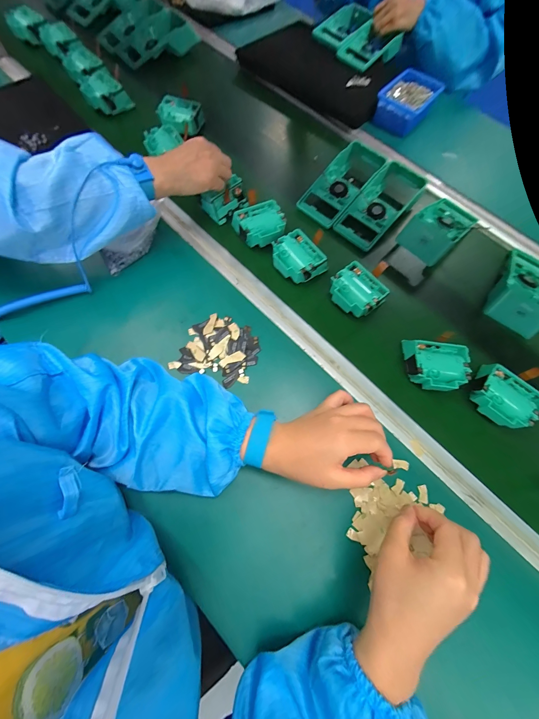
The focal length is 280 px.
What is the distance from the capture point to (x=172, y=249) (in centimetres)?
47.5

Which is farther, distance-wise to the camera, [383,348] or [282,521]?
[383,348]

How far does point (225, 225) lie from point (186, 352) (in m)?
0.26

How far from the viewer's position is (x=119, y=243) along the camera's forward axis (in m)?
0.44

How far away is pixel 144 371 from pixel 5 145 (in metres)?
0.30

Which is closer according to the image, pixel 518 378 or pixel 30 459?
pixel 30 459

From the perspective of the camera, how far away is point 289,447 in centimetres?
30.1

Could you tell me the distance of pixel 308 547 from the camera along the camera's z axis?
333mm

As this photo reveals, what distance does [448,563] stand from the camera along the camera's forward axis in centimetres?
24.4

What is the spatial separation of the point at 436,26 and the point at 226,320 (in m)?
0.88

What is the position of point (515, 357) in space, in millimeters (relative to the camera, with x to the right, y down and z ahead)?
(370, -2, 426)

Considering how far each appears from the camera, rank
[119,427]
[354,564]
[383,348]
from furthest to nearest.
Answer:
[383,348], [354,564], [119,427]

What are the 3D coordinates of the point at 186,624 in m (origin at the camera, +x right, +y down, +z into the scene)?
(-0.073, 0.235, 0.251)

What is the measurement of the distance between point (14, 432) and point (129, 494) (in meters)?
0.16

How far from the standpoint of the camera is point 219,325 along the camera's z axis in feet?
1.39

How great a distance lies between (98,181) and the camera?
1.161ft

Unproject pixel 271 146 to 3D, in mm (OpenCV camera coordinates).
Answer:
(5, -531, 706)

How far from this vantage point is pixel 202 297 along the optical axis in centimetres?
44.6

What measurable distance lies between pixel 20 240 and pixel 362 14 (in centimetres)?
100.5

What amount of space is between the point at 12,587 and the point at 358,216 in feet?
1.98

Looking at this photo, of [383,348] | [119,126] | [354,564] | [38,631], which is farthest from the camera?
[119,126]

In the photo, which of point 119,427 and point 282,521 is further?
point 282,521

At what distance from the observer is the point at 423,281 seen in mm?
499
